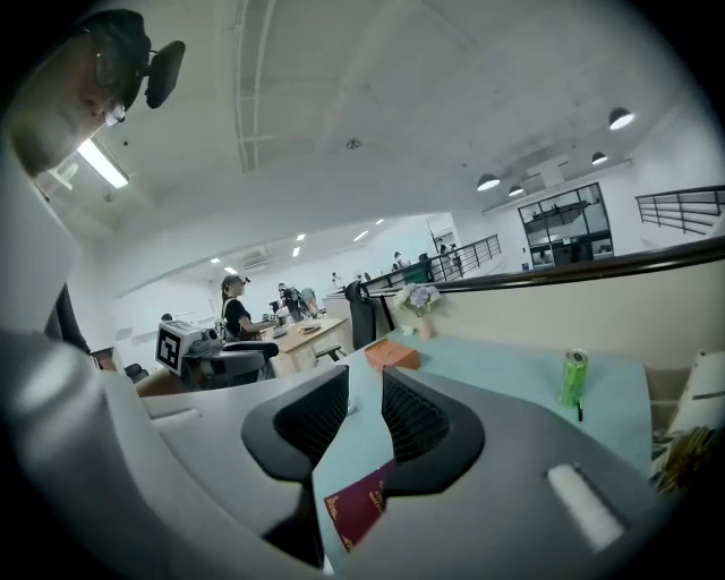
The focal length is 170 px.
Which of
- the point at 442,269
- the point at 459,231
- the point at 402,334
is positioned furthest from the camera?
the point at 459,231

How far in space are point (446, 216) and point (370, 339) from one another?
17.039 feet

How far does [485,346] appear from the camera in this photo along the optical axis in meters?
0.599

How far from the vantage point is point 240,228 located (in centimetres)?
211.9

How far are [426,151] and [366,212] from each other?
203.6 cm

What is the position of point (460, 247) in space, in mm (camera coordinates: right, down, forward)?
(2912, -1038, 4723)

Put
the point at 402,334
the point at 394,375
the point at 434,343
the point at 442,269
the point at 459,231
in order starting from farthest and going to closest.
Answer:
the point at 459,231 > the point at 442,269 > the point at 402,334 > the point at 434,343 > the point at 394,375

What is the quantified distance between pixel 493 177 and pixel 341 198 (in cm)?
307.6

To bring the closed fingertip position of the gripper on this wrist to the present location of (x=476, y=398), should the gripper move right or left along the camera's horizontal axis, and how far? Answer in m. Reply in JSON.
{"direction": "right", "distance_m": 0.056}

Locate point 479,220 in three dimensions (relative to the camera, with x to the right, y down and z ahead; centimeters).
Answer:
(427.9, -228.1, 542.7)

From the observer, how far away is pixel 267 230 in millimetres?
2310

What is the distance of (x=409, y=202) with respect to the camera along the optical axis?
3553mm

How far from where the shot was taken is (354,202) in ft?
9.642

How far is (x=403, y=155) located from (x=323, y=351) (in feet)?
13.031

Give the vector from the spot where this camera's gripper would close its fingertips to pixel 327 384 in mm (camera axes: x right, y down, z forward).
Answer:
(-11, -3, -33)

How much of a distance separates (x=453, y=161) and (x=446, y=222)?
1.915m

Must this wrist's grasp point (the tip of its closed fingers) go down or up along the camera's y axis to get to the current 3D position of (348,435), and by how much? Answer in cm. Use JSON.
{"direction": "down", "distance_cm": 41.2}

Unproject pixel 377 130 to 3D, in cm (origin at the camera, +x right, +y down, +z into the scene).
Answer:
(23.1, -263.8, 239.5)

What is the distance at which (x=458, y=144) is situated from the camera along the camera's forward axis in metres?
2.841

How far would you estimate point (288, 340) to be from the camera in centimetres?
174.2

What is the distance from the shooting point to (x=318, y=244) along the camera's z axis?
222.91 inches

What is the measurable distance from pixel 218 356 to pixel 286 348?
1.499 metres

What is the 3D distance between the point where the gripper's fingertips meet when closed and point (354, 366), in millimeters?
812

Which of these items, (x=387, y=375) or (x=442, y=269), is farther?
(x=442, y=269)

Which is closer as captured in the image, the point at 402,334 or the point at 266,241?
the point at 402,334

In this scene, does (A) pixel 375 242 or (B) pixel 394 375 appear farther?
(A) pixel 375 242

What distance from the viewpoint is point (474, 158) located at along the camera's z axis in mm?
3270
